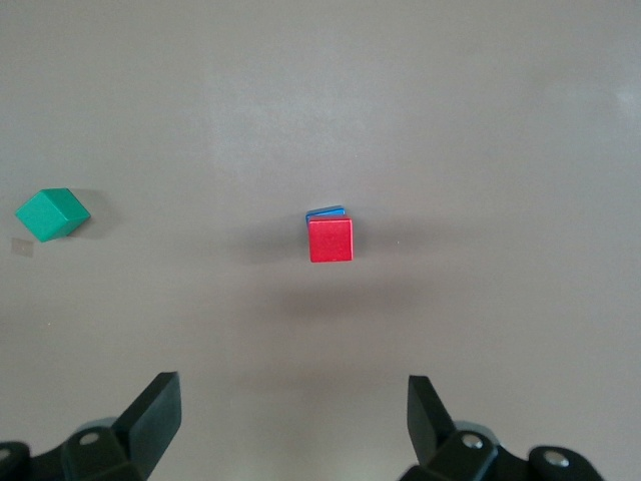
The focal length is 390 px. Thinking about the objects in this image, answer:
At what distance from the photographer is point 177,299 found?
0.557m

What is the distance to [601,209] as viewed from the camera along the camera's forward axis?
1.775 feet

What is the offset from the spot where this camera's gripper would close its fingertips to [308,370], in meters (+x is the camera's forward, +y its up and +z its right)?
(0.418, -0.133, -0.010)

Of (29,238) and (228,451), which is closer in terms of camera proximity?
(29,238)

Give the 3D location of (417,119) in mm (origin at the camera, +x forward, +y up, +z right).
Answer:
(514, 163, 125)

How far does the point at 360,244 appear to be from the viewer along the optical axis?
1.788 ft

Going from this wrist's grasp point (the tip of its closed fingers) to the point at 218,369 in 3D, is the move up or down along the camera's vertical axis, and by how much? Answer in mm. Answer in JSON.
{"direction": "down", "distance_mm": 131}

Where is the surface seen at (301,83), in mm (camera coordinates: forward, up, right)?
(503, 206, -27)

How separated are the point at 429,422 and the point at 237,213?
45.3cm

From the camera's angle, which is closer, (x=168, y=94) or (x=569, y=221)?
(x=168, y=94)

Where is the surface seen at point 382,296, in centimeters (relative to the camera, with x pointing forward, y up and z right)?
(56.1, -7.8, 8.5)

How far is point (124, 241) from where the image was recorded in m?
0.540

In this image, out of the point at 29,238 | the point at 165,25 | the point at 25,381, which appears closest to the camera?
the point at 165,25

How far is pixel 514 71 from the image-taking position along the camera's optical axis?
50.4 cm

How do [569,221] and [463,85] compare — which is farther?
[569,221]

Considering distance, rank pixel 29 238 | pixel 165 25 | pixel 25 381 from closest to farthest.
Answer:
pixel 165 25 → pixel 29 238 → pixel 25 381

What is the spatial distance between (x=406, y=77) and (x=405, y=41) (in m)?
0.044

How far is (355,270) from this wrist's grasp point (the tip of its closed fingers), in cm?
39.3

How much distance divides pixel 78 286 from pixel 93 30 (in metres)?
0.343

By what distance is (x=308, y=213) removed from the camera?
0.533 m

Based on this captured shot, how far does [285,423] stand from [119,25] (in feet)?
1.973

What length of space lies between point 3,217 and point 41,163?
96mm

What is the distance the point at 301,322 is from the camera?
56.6cm

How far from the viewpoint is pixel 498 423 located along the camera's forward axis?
23.77 inches

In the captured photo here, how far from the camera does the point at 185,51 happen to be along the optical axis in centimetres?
49.4

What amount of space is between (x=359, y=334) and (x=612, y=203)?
15.85 inches

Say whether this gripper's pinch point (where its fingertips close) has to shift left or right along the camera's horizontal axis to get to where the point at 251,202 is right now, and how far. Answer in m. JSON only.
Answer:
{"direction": "left", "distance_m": 0.087}
